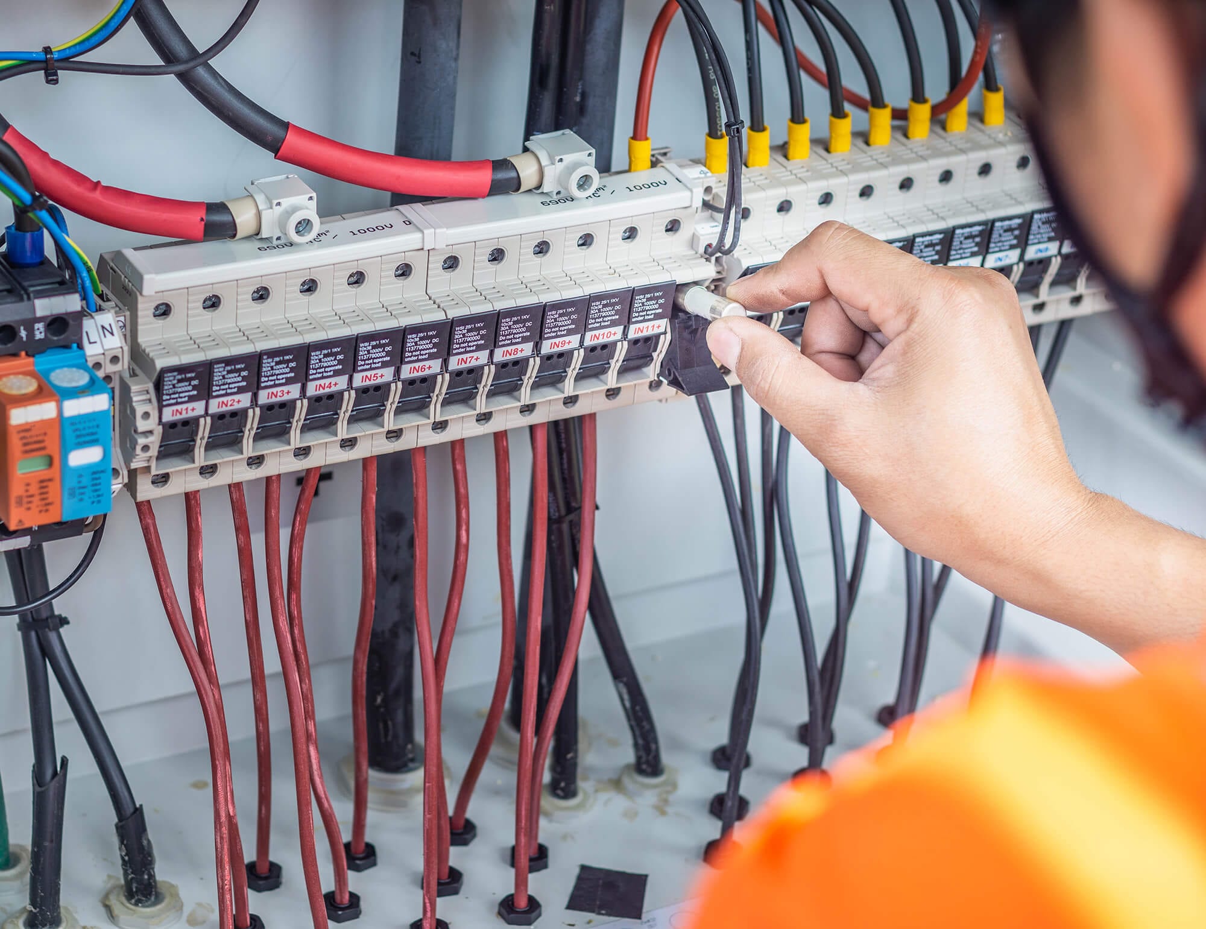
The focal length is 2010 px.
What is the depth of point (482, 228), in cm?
70.6
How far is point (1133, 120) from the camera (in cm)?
38.3
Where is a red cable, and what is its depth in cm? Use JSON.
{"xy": [529, 665], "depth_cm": 80.3}
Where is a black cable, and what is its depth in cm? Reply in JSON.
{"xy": [749, 614], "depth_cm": 84.8}
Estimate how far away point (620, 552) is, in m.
0.961
